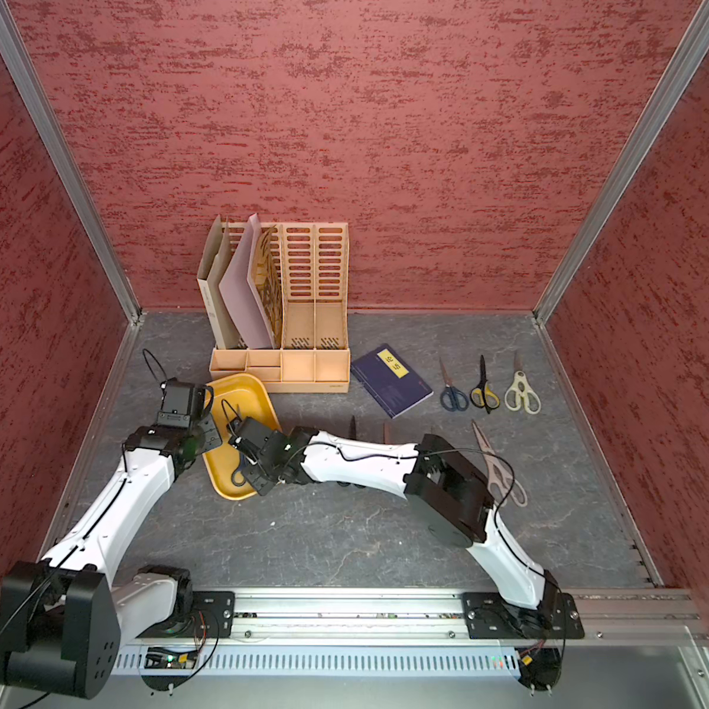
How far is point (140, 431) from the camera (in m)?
0.610
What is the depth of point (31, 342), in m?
0.832
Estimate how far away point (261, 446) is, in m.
0.705
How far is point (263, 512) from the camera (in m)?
0.876
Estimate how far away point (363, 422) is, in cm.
102.3
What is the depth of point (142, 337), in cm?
119.3
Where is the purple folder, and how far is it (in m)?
(236, 287), 0.957 m
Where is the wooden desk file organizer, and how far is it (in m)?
(311, 354), 1.022 m
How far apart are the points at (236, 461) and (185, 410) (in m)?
0.282
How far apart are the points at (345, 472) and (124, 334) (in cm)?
90.3
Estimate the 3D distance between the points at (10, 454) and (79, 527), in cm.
44.1
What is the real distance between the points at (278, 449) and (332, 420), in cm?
30.7
